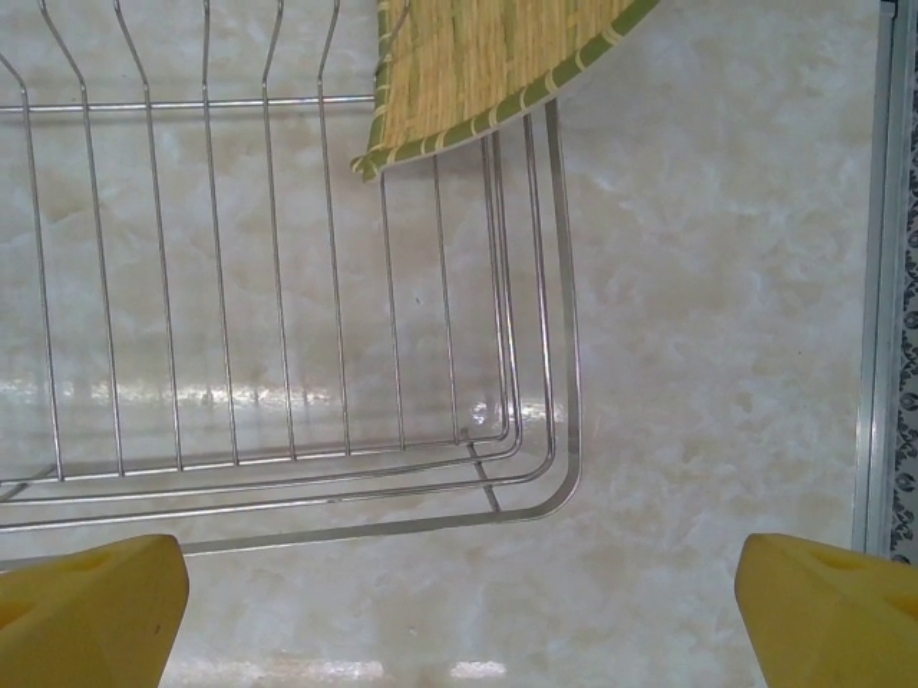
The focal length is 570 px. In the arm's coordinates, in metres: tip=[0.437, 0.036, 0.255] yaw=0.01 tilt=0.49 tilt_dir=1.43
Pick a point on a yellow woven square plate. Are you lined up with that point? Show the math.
Yellow woven square plate: at (466, 65)
Going straight down, the gripper lands at: (424, 422)
Gap right in the image ≈ 0.017 m
Gap up in the image ≈ 0.166 m
Image right, in the arm's axes = (cos(yaw), sin(yaw)) = (cos(0.01), sin(0.01)) = (1.000, 0.010)
Image up, in the arm's axes = (-sin(yaw), cos(yaw)) = (-0.010, 1.000)
Move = gap right × image right + gap up × image up = 0.017 × (1.000, 0.010) + 0.166 × (-0.010, 1.000) = (0.015, 0.166) m
Target = tip + move = (0.437, 0.036) + (0.015, 0.166) = (0.452, 0.202) m
Distance to move = √(0.015² + 0.166²) = 0.167 m
Lined up (within 0.02 m)? 0.167 ≥ 0.02, so no
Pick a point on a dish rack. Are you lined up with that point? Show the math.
Dish rack: at (266, 350)
Going straight down, the gripper lands at: (424, 422)
Gap right in the image ≈ -0.092 m
Gap up in the image ≈ 0.042 m
Image right, in the arm's axes = (cos(yaw), sin(yaw)) = (cos(0.01), sin(0.01)) = (1.000, 0.010)
Image up, in the arm's axes = (-sin(yaw), cos(yaw)) = (-0.010, 1.000)
Move = gap right × image right + gap up × image up = -0.092 × (1.000, 0.010) + 0.042 × (-0.010, 1.000) = (-0.092, 0.041) m
Target = tip + move = (0.437, 0.036) + (-0.092, 0.041) = (0.345, 0.077) m
Distance to move = √((-0.092)² + 0.041²) = 0.101 m
Lined up (within 0.02 m)? 0.101 ≥ 0.02, so no
